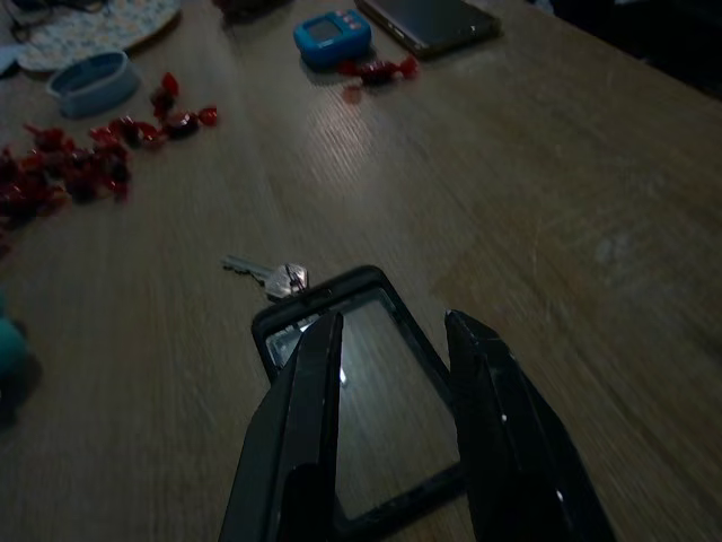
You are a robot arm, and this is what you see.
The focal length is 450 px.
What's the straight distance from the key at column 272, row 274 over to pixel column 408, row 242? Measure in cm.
7.4 cm
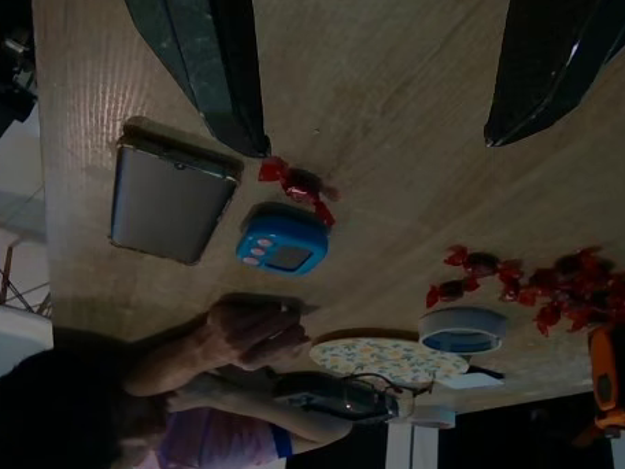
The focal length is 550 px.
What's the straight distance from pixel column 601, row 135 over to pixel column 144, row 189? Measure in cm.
26.3 cm
